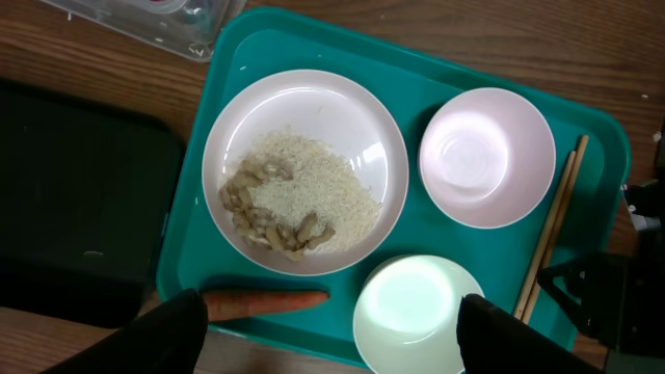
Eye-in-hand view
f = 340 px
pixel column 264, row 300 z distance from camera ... 0.310 meters.
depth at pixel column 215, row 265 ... 0.323 meters.
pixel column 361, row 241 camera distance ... 0.322 meters.
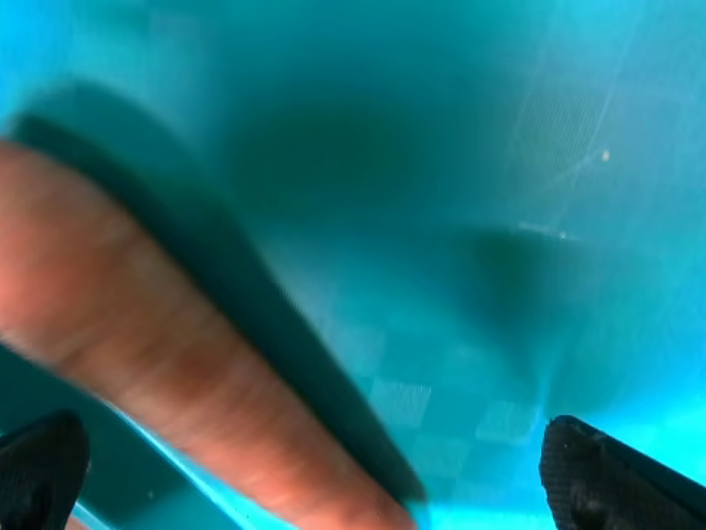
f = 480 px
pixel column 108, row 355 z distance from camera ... 0.077 meters.
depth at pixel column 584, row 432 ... 0.087 meters.
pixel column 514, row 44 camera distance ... 0.077 meters.
